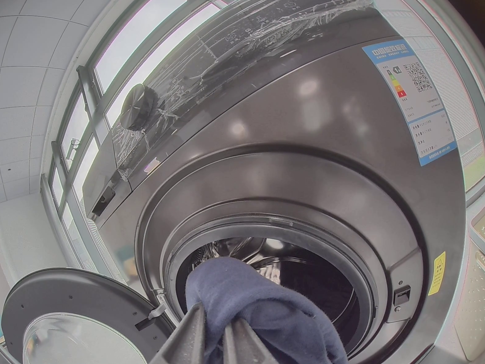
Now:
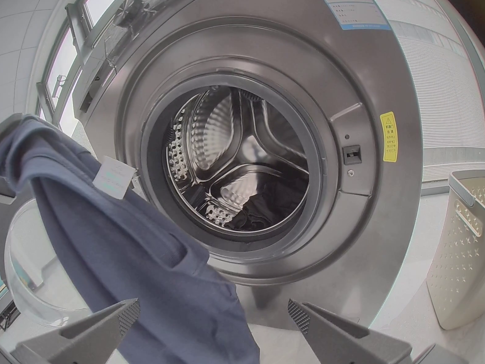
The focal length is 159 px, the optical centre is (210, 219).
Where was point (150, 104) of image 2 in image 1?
[177, 236]
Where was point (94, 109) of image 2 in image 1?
[109, 218]
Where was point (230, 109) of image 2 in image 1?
hidden
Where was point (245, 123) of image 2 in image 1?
hidden
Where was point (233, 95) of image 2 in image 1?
hidden
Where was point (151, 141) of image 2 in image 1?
[180, 270]
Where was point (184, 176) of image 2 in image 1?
hidden
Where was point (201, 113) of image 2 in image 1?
hidden
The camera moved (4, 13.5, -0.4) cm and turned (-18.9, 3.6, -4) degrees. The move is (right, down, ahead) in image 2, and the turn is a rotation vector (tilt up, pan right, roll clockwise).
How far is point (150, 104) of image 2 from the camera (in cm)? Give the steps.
In image 1: (177, 236)
Lens distortion: too large to triangulate
Depth by eye ≈ 21.5 cm
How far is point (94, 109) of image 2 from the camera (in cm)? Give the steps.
In image 1: (109, 218)
Lens distortion: too large to triangulate
Depth by eye ≈ 25.7 cm
